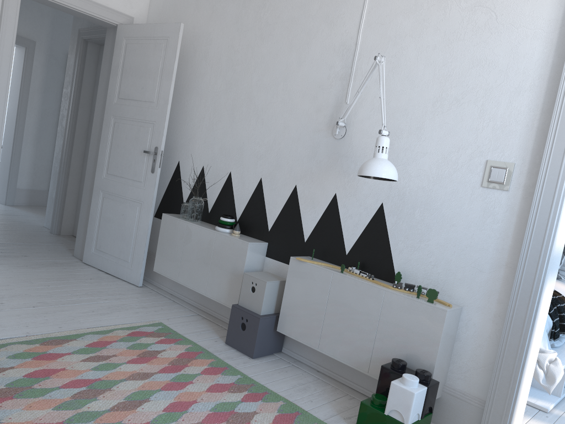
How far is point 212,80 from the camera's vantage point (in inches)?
146

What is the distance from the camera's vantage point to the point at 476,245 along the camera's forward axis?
2.33m

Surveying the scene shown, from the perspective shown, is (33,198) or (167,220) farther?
(33,198)

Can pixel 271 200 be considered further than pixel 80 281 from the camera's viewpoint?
No

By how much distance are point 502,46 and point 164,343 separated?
7.75 ft

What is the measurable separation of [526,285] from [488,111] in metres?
0.83

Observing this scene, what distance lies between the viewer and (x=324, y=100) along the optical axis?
9.78ft

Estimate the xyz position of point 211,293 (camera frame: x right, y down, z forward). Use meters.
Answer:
(-0.48, 0.52, 3.31)

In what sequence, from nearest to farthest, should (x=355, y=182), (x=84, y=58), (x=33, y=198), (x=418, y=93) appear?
(x=418, y=93)
(x=355, y=182)
(x=84, y=58)
(x=33, y=198)

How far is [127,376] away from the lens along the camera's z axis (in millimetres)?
2346

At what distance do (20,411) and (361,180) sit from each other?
1.96m

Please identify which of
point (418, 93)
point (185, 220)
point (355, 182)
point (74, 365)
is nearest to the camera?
point (74, 365)

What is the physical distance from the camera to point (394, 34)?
2684 mm

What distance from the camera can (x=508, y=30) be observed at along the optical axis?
2285mm

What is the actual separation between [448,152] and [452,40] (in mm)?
570

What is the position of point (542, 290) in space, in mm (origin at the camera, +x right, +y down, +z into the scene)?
(1121, 320, 2114)

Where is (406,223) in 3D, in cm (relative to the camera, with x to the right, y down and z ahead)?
(65, 4, 258)

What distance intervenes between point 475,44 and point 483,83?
20 cm

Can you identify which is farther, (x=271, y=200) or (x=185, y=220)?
(x=185, y=220)

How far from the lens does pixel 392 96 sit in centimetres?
268

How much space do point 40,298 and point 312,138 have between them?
205 centimetres

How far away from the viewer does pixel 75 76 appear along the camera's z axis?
16.7ft

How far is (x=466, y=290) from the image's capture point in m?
2.35
